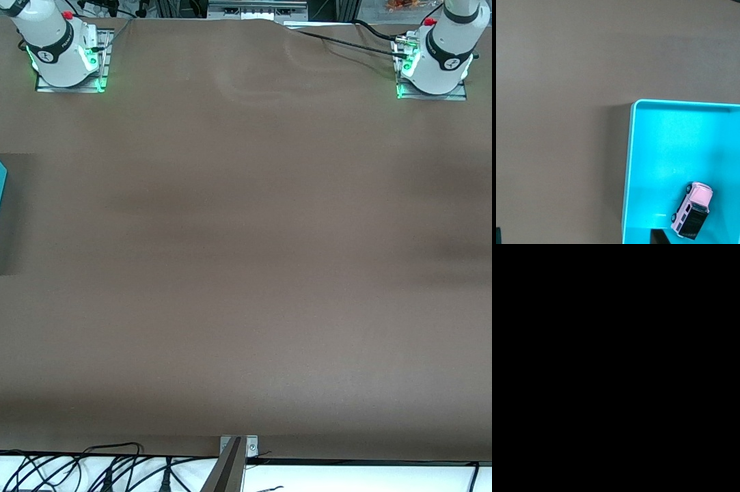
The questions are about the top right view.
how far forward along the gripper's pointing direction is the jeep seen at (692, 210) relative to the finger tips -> ~13.4 inches
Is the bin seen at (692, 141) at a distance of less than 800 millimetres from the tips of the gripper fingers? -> yes
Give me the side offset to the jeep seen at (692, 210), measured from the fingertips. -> right 8.4 inches
